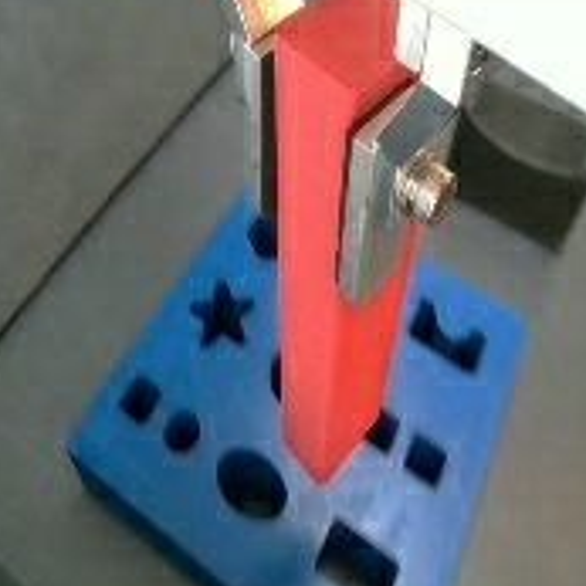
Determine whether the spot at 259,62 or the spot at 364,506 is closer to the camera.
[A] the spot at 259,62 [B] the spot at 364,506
[A]
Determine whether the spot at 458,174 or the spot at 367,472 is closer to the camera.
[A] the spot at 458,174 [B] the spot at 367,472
[B]
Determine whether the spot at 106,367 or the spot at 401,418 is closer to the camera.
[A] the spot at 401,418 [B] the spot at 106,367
[A]
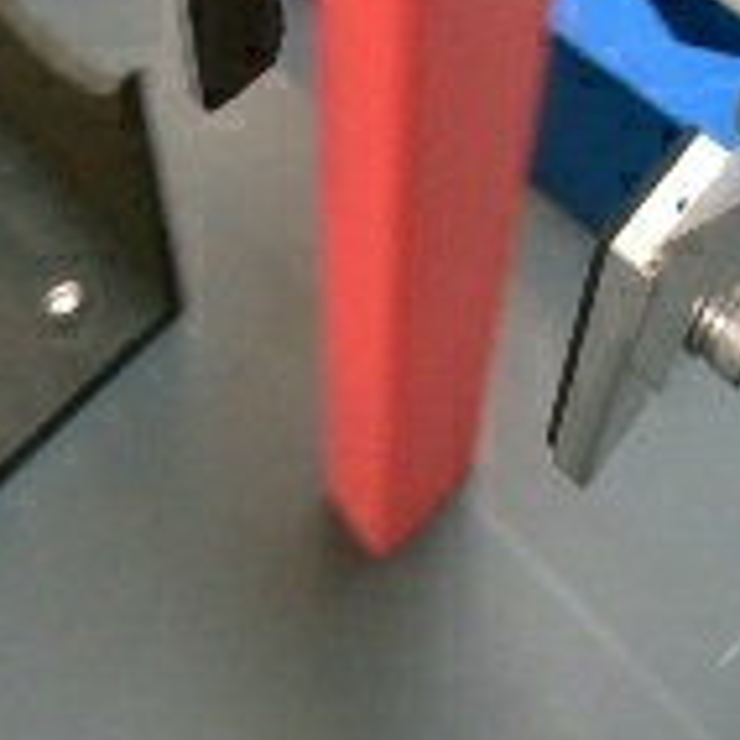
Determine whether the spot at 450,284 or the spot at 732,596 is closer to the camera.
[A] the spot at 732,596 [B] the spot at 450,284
[B]
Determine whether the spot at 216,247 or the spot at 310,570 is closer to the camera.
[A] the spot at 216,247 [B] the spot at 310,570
[B]
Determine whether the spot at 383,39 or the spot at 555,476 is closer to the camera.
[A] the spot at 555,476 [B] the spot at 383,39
[B]
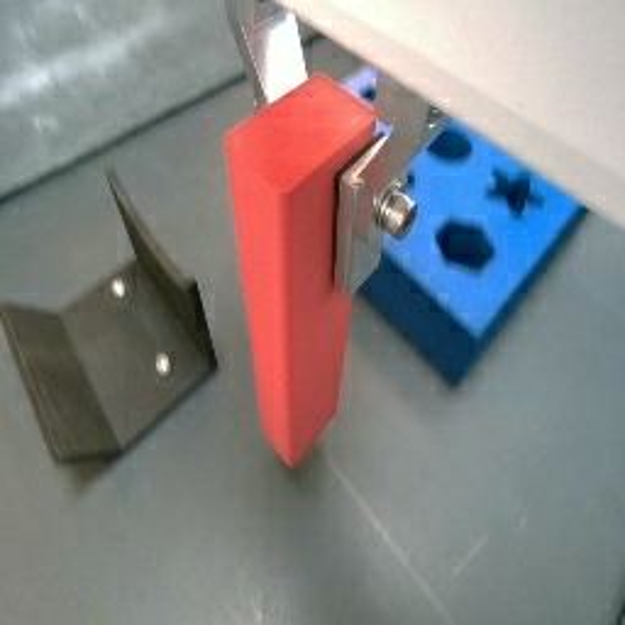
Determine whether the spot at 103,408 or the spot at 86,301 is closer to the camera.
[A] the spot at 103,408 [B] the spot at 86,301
[A]
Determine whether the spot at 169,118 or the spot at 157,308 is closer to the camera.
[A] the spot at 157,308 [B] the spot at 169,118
[A]
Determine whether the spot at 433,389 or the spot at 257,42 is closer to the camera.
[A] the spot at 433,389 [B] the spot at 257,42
[B]
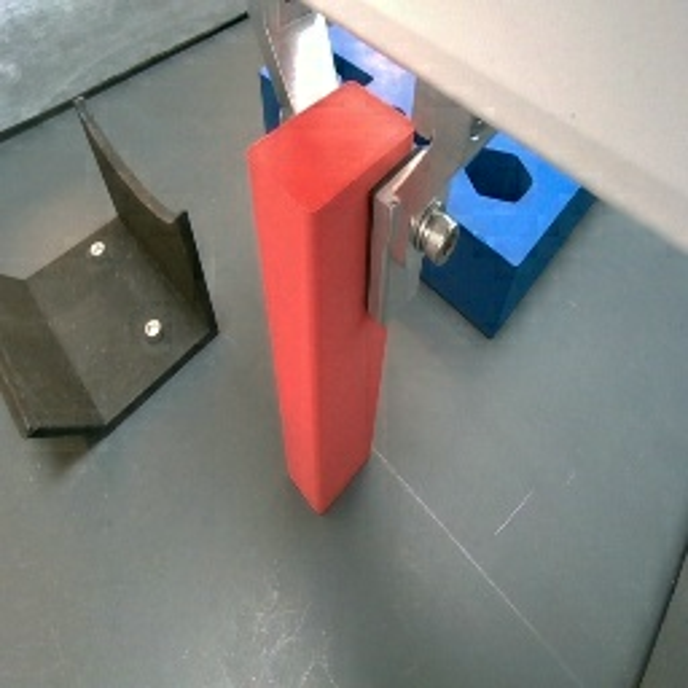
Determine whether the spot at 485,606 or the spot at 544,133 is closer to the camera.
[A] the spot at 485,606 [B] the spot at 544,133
[B]
